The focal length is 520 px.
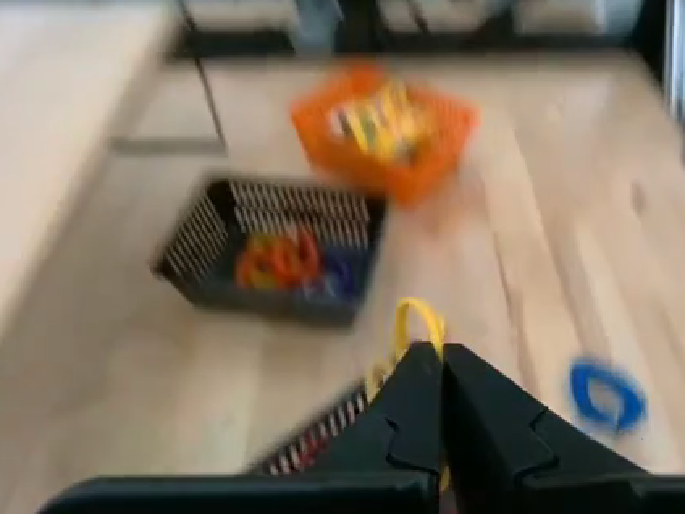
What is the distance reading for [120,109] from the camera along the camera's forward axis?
0.358 meters

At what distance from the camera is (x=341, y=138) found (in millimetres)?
479

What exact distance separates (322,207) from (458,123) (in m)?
0.166

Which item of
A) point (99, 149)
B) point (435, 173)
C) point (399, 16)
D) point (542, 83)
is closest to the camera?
point (99, 149)

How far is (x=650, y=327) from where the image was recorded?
0.386 metres

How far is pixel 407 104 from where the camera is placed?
0.515 m

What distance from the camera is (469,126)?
0.482 meters

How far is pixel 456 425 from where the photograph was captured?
0.085 m

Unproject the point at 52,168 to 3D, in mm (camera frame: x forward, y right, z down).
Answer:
(314, -165, -50)

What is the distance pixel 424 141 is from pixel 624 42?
383mm

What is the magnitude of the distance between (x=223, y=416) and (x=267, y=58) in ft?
1.609

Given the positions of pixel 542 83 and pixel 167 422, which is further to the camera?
pixel 542 83

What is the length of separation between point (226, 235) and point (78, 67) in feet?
0.543

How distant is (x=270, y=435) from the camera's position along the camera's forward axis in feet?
1.159

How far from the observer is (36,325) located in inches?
16.82

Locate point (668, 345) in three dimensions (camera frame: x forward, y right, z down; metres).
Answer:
(0.375, 0.248, 0.067)

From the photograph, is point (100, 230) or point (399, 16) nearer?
point (100, 230)
